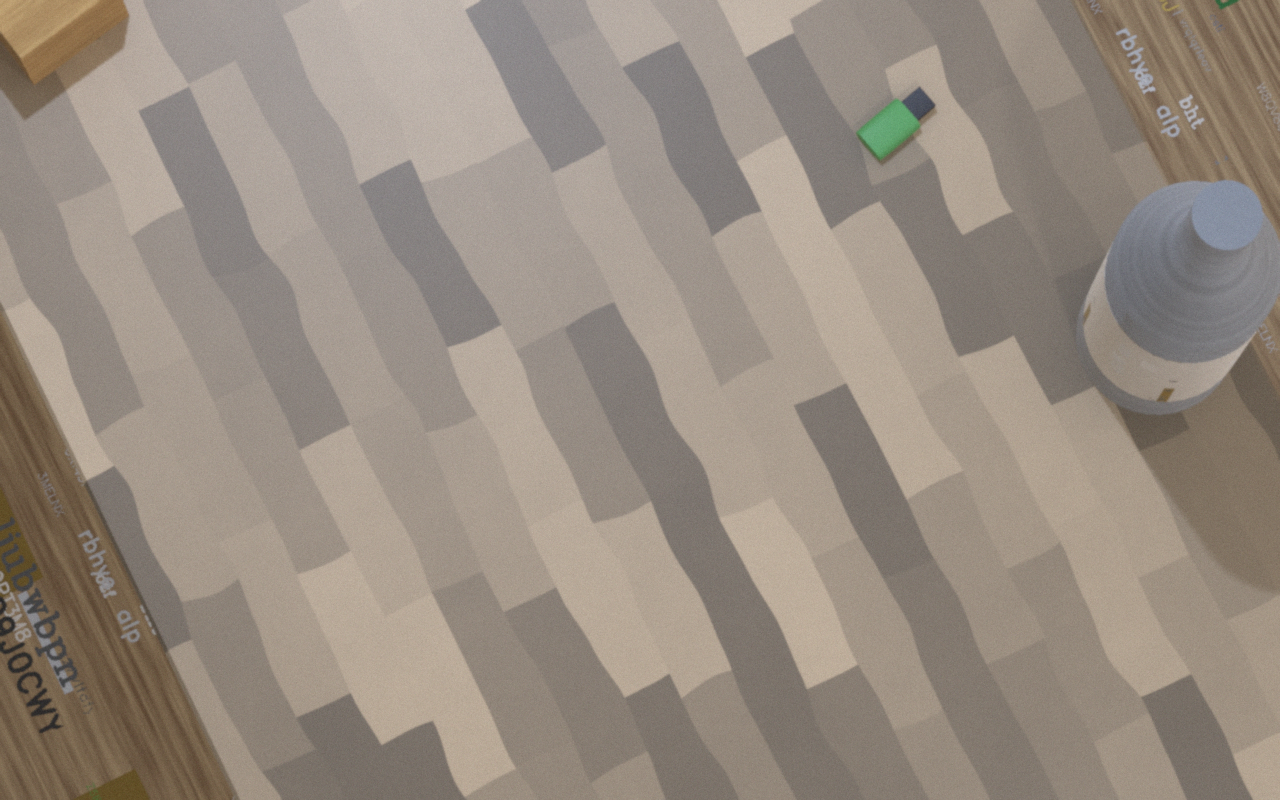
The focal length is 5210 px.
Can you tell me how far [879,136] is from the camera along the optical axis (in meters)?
2.492

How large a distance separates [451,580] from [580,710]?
0.087 meters

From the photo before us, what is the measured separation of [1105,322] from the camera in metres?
2.364

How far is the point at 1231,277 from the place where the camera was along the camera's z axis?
225.3 cm

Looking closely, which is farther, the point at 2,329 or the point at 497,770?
the point at 2,329

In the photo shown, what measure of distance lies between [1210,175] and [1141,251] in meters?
1.132

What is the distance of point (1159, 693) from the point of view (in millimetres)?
2460

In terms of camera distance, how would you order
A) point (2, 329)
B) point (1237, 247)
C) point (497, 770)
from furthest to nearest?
point (2, 329), point (497, 770), point (1237, 247)

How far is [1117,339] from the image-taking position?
235.9cm

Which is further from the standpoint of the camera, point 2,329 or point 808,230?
point 2,329

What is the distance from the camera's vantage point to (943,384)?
2.483m

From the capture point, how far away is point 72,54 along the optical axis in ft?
8.209

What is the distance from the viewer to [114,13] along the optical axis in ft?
8.164

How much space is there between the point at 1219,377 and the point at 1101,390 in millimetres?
77

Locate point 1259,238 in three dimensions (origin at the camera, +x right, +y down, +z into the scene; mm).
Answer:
(270, -71, 2273)

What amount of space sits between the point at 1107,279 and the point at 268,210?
424mm

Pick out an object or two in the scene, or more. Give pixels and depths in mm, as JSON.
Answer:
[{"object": "USB stick", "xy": [895, 123], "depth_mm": 2493}]

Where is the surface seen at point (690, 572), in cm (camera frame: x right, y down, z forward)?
(2.4, 8.2, 246.8)
